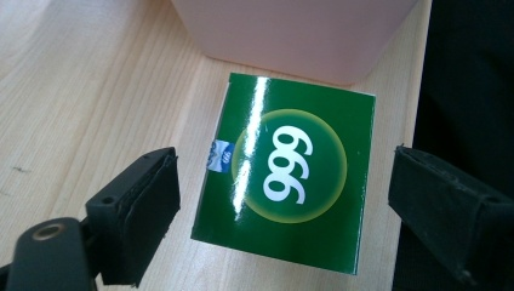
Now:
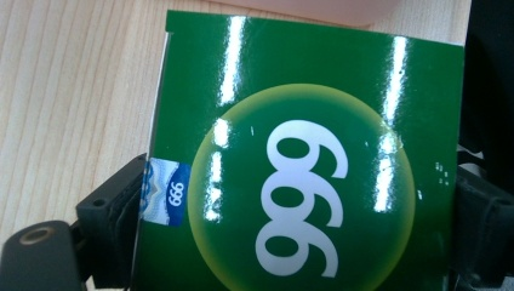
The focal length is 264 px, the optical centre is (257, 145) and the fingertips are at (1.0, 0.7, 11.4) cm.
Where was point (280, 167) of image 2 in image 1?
[278, 147]
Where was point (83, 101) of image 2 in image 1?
[158, 122]
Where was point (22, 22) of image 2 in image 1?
[128, 73]
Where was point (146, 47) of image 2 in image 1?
[203, 91]
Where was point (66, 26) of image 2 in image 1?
[154, 76]
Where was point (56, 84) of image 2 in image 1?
[143, 110]
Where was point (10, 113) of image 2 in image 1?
[112, 127]
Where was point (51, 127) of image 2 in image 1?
[136, 138]
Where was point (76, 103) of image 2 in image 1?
[154, 123]
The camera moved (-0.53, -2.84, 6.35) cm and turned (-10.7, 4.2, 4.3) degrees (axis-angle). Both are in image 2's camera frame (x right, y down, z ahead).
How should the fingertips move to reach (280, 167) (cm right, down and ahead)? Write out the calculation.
In image 1: (278, 147)
Lens distortion: small
With the camera's turn undone = (278, 147) rotated by (10.7, -4.2, -4.3) degrees = (257, 96)
Disparity in y = 96 - 167 = -71 px
Pixels from centre = 96 - 145 = -49 px
Depth = (focal length × move down - pixels from centre × move ahead) / disparity = (264 × (-2.84) - (-49) × 6.35) / (-71) = (-749.76 - (-311.15)) / (-71) = -438.61 / (-71) = 6.2 cm
Right of the camera = (x - centre x) × depth / focal length = (280 - 257) × 6.2 / 264 = 0.5 cm
Down from the camera = (y - centre y) × depth / focal length = (167 - 145) × 6.2 / 264 = 0.5 cm
From the fingertips = (right, down, depth) - fingertips = (0.5, 0.5, 6.2) - (1.0, 0.7, 11.4) = (-0.5, -0.2, -5.2) cm
Would the fingertips close on that exact spot? maybe
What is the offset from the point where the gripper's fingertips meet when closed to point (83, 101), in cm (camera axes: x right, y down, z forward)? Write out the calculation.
In image 1: (158, 122)
Lens distortion: small
With the camera's turn undone = (158, 122) rotated by (10.7, -4.2, -4.3) degrees = (128, 78)
Disparity in x = 128 - 83 = 45 px
Pixels from centre = 128 - 257 = -129 px
Depth = (focal length × move right - pixels from centre × move ahead) / disparity = (264 × (-0.53) - (-129) × 6.35) / 45 = (-139.92 - (-819.15)) / 45 = 679.23 / 45 = 15.1 cm
Right of the camera ≈ -10.1 cm
Down from the camera ≈ -2.6 cm
From the fingertips = (right, down, depth) - fingertips = (-10.1, -2.6, 15.1) - (1.0, 0.7, 11.4) = (-11.1, -3.3, 3.7) cm
Would the fingertips close on that exact spot? no
